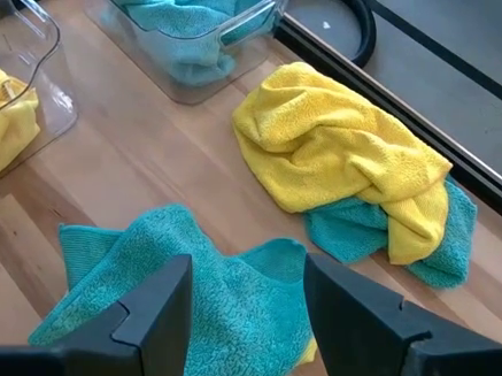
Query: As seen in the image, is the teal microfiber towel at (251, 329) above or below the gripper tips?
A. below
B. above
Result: A. below
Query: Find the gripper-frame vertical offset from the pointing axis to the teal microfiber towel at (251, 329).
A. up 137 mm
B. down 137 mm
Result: B. down 137 mm
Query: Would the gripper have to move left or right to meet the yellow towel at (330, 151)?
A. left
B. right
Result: B. right
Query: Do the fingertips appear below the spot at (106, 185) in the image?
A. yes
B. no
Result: A. yes
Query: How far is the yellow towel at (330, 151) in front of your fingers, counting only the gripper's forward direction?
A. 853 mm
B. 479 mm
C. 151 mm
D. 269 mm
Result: D. 269 mm
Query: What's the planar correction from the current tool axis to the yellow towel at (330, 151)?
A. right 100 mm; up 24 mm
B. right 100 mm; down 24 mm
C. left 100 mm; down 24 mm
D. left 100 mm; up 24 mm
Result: B. right 100 mm; down 24 mm
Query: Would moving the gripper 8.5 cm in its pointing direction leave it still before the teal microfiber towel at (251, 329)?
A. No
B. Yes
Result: B. Yes
